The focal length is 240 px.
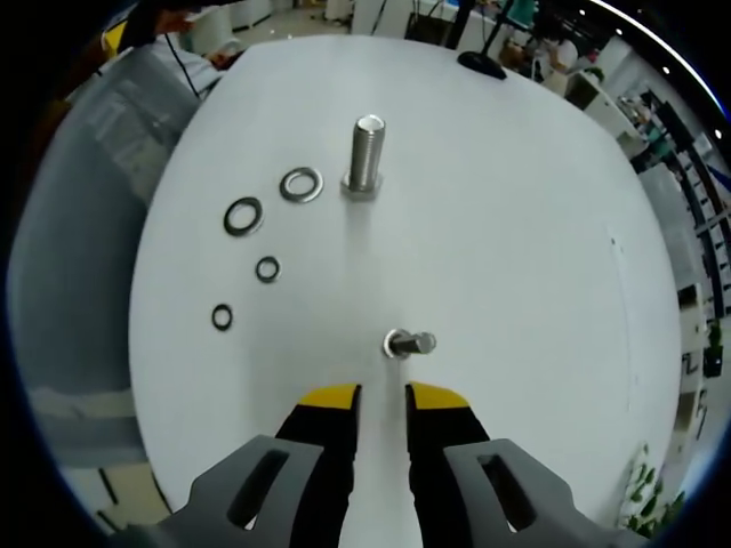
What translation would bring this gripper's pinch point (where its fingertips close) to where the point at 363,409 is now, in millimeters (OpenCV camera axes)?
(-11, 22, 13)

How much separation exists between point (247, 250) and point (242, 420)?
0.394ft

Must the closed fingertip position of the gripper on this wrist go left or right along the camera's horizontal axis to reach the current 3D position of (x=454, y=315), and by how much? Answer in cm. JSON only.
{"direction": "right", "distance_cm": 5.2}

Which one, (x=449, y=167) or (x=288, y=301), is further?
(x=449, y=167)

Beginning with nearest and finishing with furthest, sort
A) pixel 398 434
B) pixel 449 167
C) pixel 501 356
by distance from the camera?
pixel 398 434
pixel 501 356
pixel 449 167

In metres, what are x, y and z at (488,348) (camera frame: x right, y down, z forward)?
(0.084, 0.052, 0.160)

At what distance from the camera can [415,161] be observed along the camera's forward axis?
0.20 meters

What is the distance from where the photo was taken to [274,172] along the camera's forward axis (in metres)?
0.18

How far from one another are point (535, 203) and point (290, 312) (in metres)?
0.26

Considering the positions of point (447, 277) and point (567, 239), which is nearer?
point (447, 277)

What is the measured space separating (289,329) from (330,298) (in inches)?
1.33

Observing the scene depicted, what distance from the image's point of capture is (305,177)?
18.0 centimetres

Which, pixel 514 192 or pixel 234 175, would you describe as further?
pixel 514 192

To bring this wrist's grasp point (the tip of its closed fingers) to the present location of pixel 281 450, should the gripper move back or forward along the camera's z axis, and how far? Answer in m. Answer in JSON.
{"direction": "back", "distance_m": 0.073}

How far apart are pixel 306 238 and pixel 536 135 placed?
0.37 metres

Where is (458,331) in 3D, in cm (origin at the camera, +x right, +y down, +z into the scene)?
(5.9, 3.8, 16.1)

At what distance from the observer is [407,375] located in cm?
14.8

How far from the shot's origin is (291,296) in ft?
0.50

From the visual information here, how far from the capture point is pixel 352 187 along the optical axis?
172mm

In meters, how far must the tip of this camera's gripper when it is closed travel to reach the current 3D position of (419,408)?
0.05

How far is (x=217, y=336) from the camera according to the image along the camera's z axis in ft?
0.45

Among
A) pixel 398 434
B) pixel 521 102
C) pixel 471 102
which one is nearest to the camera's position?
pixel 398 434

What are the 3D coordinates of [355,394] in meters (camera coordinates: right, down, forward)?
(-0.008, 0.049, 0.093)

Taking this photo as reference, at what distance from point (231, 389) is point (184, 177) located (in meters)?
0.20

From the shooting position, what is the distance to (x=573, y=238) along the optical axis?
21.0 centimetres

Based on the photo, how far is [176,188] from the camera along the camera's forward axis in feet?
0.53
